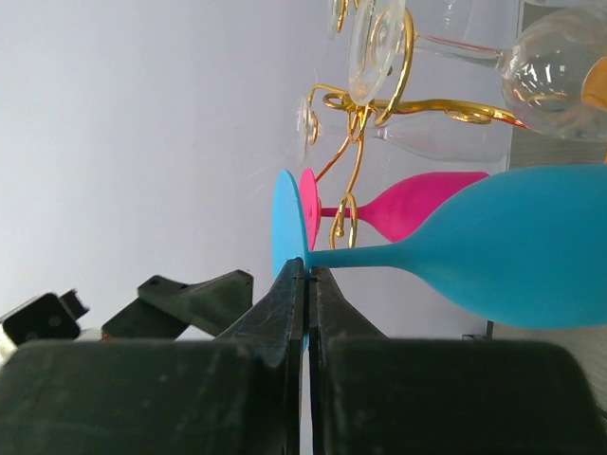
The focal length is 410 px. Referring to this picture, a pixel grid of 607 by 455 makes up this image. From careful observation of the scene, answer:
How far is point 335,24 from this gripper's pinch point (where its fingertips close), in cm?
28.8

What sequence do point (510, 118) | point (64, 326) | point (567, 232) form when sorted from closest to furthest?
point (567, 232) < point (64, 326) < point (510, 118)

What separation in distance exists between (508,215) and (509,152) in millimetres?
563

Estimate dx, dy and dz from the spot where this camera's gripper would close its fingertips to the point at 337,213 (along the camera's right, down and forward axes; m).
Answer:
(0.026, -0.028, 0.184)

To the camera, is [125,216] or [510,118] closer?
[510,118]

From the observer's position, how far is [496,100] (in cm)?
64.9

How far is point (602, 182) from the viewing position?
0.439ft

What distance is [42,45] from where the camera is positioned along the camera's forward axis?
0.581 meters

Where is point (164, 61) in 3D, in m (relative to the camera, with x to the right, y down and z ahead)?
(-0.205, -0.246, 0.609)

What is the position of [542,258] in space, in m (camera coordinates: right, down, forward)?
(0.075, 0.010, 0.126)

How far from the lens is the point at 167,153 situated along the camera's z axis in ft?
2.042

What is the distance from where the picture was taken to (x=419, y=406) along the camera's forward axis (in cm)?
3.1

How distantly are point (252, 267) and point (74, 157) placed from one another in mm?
306

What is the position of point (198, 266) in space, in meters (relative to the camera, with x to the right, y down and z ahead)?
(-0.163, 0.062, 0.647)

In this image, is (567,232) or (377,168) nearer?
(567,232)

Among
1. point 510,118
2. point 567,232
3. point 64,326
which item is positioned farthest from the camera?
point 510,118

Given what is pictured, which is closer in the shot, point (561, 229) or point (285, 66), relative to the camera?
point (561, 229)

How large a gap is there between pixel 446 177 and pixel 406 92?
0.362 meters

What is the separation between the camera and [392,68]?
18.9 cm

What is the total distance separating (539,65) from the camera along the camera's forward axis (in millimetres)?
209

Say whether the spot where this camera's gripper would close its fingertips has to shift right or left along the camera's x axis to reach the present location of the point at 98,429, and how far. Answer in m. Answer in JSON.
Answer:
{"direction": "left", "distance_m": 0.017}

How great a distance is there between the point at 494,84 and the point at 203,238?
52.8 cm

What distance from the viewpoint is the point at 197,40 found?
0.614 m

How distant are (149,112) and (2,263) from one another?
305 mm

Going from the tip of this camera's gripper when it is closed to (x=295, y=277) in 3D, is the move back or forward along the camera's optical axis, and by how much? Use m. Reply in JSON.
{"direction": "back", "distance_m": 0.021}

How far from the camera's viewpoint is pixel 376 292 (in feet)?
2.287

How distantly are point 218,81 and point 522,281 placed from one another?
584mm
